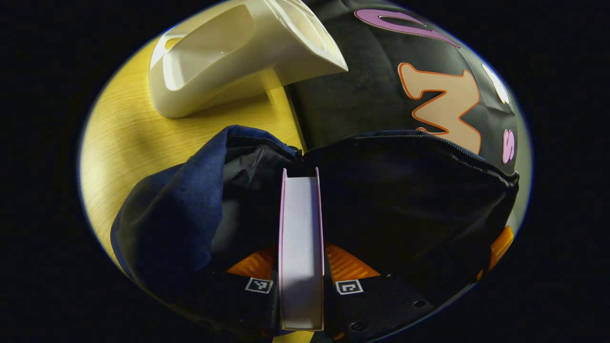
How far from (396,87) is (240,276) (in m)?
0.452

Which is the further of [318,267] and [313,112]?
[313,112]

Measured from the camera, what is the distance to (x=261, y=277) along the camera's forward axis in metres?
0.070

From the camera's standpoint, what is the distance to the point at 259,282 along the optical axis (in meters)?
0.060

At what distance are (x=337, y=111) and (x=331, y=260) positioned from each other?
15.24 inches

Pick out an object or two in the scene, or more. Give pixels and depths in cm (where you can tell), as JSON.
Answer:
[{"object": "dark blue schoolbag", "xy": [176, 215]}, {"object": "white bookshelf", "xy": [224, 57]}, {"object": "book", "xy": [300, 215], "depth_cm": 12.1}, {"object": "yellow wooden table", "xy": [123, 138]}]

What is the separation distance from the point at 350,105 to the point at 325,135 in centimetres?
12.5

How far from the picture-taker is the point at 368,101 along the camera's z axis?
0.325 meters

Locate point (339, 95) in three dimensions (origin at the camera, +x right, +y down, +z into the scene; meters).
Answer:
(0.087, -0.230, 0.342)

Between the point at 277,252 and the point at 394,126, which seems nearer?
the point at 277,252

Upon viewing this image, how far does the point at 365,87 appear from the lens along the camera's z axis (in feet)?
0.993

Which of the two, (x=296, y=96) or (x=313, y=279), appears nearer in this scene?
(x=313, y=279)

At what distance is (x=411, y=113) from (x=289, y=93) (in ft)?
1.120

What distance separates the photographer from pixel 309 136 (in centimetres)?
44.9

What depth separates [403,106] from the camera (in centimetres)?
29.2

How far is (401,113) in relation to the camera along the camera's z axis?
0.308 metres

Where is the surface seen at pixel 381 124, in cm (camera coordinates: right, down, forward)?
(20.3, -14.9, 35.0)

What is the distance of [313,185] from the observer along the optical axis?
14.0 cm
